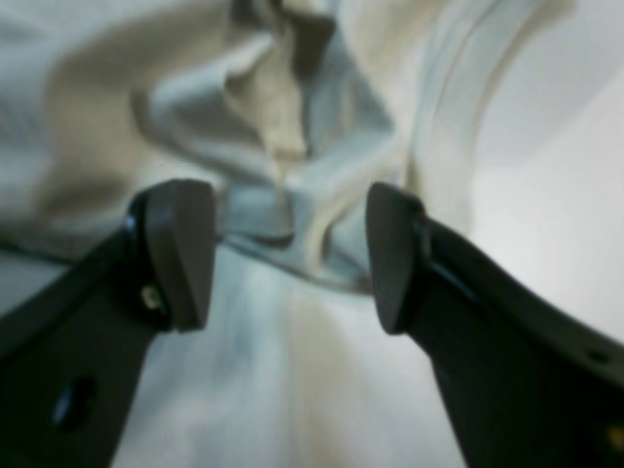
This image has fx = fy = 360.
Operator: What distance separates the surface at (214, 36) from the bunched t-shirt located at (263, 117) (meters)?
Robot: about 0.042 metres
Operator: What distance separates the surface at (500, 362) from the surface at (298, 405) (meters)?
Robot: about 0.113 metres
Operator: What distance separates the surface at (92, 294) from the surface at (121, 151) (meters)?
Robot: about 0.100 metres
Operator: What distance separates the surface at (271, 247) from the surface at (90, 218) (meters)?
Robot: about 0.076 metres
